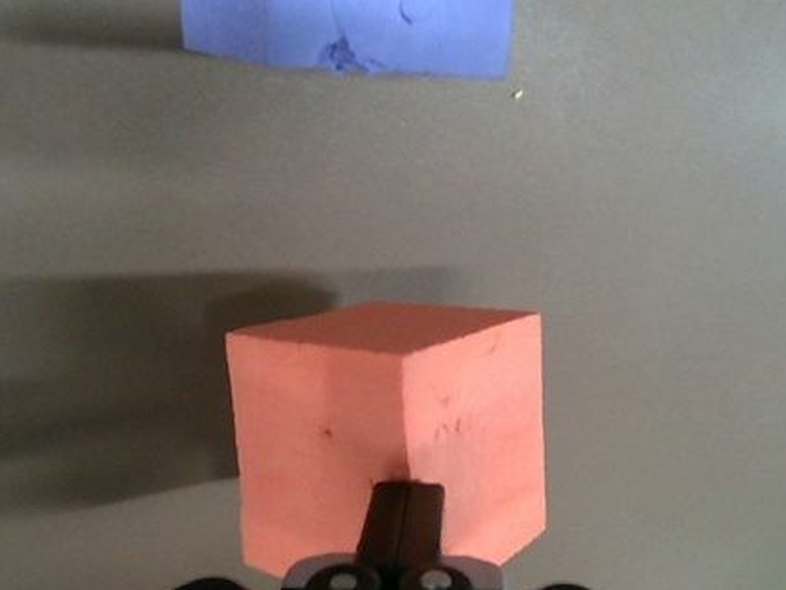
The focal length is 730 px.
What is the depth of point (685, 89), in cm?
30.0
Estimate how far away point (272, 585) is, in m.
0.259
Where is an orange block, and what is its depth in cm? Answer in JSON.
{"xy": [357, 398], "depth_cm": 16.4}
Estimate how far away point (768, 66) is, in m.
0.326
